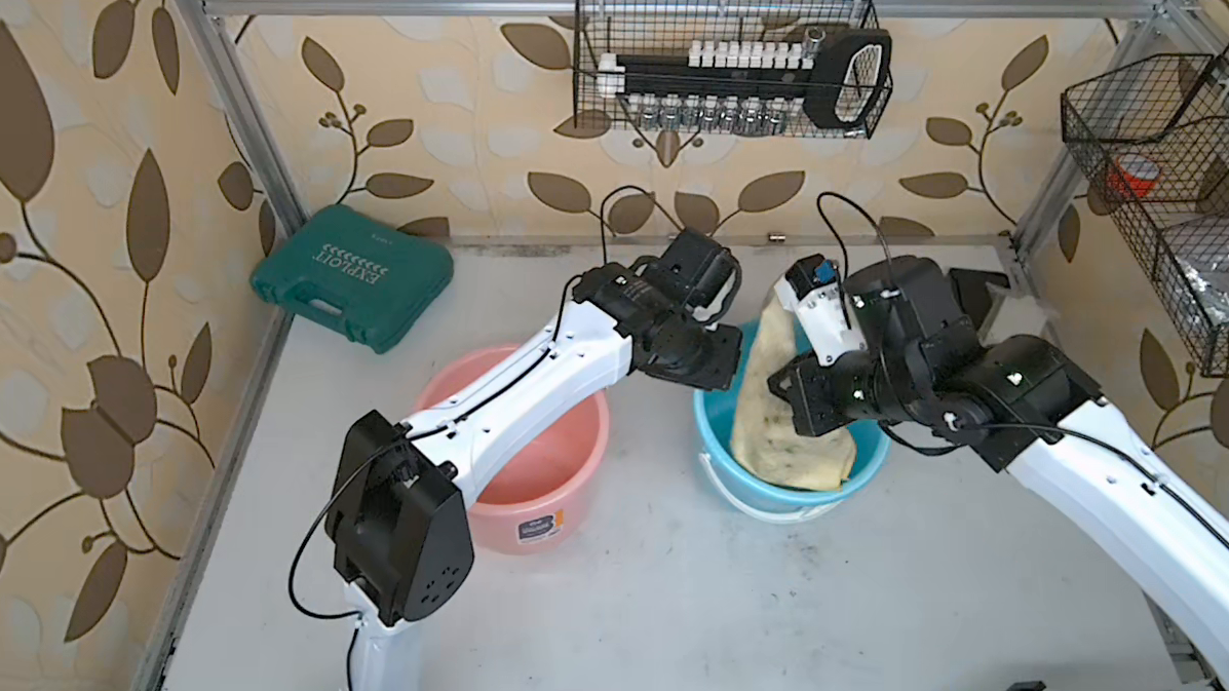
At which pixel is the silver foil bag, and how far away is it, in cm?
(1217, 258), 74.6 cm
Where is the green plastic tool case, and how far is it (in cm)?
(372, 277), 110.9 cm
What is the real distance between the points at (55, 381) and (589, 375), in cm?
53.9
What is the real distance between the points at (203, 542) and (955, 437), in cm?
88.7
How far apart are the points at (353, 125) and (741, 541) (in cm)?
79.0
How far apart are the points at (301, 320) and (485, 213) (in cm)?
32.5
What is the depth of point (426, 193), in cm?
118.8
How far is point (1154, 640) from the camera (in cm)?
84.1
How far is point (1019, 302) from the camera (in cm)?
105.5
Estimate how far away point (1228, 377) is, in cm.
86.5
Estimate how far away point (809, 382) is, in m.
0.64
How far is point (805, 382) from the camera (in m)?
0.63
